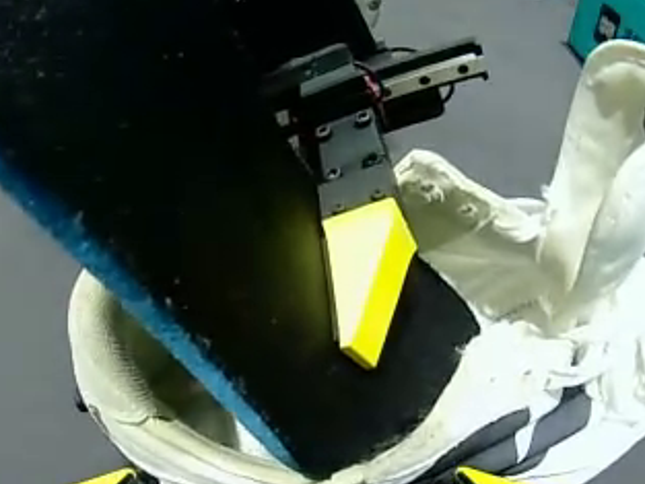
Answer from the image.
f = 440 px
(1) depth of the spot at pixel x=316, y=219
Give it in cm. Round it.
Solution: 11 centimetres.
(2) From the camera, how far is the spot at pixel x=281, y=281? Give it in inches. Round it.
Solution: 3 inches.
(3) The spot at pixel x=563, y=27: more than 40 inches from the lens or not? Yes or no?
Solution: No.
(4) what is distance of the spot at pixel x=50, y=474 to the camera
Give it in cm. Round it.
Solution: 16 centimetres.
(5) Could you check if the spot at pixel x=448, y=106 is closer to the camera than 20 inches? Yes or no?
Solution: Yes.
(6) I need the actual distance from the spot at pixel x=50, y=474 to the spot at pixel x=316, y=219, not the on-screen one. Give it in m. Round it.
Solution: 0.18 metres.
